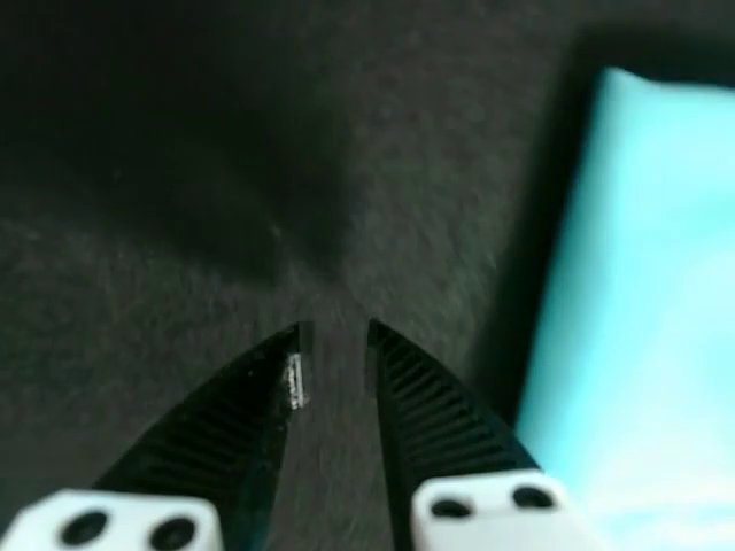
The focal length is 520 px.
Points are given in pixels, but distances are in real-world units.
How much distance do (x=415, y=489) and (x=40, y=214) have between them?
127 mm

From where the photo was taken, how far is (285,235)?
0.494ft

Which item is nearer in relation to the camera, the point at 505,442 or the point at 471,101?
the point at 505,442

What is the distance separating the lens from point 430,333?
0.165 metres

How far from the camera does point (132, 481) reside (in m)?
0.079

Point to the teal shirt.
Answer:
[643, 300]

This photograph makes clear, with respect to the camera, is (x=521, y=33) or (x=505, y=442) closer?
(x=505, y=442)

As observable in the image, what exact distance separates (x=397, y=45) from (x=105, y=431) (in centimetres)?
14.9

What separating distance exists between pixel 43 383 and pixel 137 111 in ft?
0.302

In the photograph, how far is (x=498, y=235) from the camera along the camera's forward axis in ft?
0.505

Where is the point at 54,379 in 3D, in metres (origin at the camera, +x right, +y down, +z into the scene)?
(-0.094, 0.035, 0.165)

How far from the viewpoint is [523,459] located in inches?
3.38

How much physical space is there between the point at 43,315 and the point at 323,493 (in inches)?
4.26

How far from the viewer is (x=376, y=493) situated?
18.4cm

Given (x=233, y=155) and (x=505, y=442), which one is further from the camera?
(x=233, y=155)

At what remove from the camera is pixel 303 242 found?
152 mm

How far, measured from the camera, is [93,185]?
143mm

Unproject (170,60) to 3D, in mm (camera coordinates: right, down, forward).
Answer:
(-46, -52, 132)
